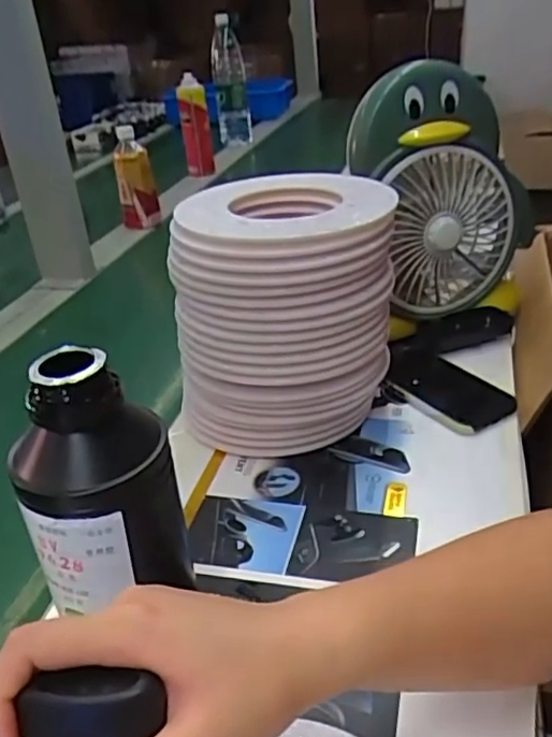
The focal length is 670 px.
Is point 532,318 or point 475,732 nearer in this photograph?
point 475,732

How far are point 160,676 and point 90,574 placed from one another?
5.16 inches

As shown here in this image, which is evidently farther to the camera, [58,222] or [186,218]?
[58,222]

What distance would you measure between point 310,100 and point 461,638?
8.220 feet

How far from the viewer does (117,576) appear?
1.220ft

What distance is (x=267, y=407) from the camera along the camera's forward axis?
583 mm

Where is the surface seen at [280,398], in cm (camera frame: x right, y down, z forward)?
(0.4, 2.5, 57.6)

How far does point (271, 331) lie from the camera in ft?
1.795

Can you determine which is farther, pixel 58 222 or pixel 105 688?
pixel 58 222

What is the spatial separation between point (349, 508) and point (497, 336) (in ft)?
1.083

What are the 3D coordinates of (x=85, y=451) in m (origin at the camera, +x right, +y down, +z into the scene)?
(-0.099, 0.043, 0.349)

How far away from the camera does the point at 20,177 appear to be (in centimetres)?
109.9

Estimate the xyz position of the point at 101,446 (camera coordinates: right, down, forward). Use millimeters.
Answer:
(-92, 41, 352)

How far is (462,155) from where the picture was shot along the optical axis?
0.737 metres

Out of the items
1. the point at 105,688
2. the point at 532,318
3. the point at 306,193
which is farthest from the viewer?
the point at 532,318

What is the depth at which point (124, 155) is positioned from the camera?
49.72 inches

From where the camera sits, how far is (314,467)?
0.615 m

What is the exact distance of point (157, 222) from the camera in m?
1.353

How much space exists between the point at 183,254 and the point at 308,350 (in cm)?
13.2

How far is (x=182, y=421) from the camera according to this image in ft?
2.287

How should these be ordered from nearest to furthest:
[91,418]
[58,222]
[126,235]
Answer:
[91,418] < [58,222] < [126,235]

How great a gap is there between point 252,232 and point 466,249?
1.172ft

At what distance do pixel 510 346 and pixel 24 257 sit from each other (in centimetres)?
120.0
